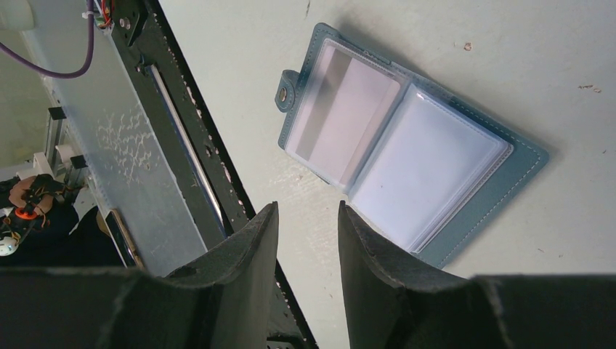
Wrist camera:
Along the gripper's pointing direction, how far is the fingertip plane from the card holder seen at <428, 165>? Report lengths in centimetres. 4.2 centimetres
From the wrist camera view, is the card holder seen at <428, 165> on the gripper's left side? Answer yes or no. No
